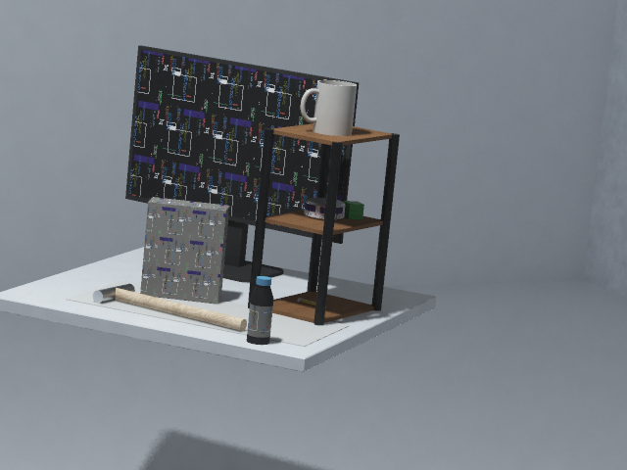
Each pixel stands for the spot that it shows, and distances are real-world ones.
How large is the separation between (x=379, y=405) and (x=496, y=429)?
0.365 meters

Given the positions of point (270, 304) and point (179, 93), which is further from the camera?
point (179, 93)

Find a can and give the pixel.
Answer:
(318, 209)

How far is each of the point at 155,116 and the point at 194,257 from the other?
53.7cm

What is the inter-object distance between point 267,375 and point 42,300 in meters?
2.437

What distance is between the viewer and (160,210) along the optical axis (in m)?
4.942

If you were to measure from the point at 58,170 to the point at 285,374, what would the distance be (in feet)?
3.935

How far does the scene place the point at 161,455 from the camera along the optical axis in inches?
247.81

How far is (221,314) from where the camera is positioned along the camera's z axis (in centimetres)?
476.8

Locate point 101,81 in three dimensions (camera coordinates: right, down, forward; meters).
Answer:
(-0.712, -0.515, 7.938)

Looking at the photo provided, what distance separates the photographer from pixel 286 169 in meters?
5.212

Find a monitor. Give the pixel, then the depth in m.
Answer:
(222, 142), 5.288 m

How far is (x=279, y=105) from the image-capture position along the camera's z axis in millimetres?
5202

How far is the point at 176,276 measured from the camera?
496.5cm

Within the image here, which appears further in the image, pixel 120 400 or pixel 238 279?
pixel 120 400

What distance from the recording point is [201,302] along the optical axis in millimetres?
4970

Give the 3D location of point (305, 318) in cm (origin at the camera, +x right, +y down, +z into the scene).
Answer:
(-1.7, 17.3, 489.4)

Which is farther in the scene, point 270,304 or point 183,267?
point 183,267

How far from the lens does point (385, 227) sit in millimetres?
5021
